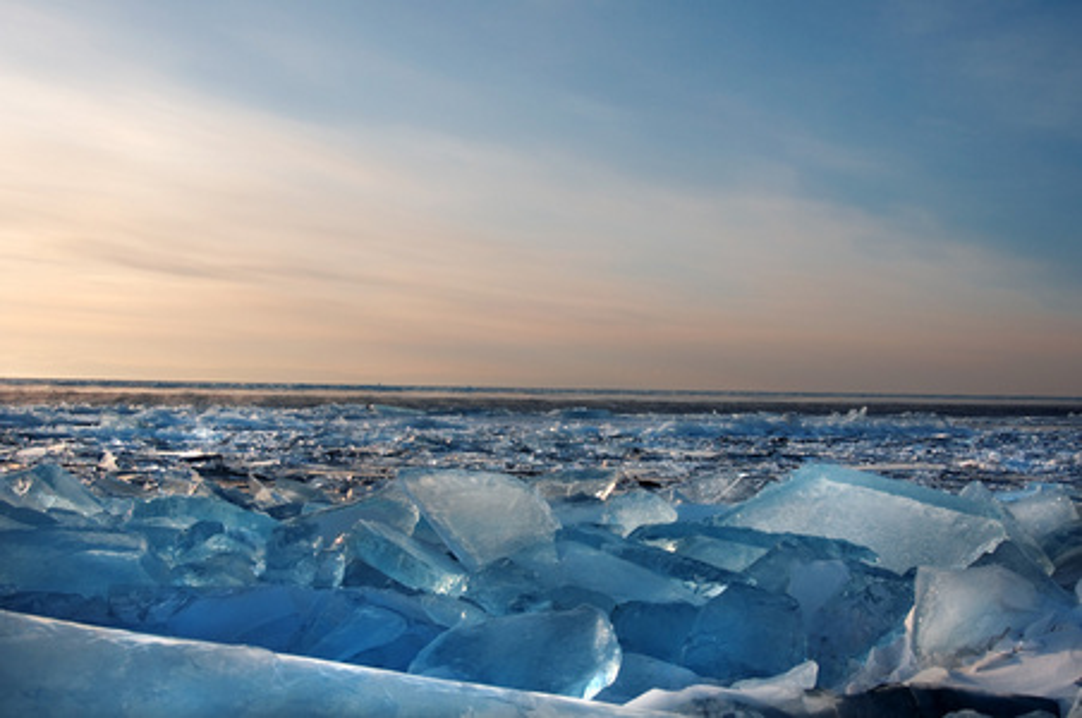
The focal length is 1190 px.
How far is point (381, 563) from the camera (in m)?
3.668
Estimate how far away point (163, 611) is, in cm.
324.2
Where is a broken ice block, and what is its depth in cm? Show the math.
Location: (874, 518)
Opposite edges: (721, 518), (1006, 537)
Size in pixels = √((1006 - 721)² + (537 - 518)²) = 286 px
True size ≈ 100.0 cm
Distance from the camera = focal length · true size / size in pixels = 1190 · 100.0 / 286 = 416.1 cm
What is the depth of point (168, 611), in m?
3.246
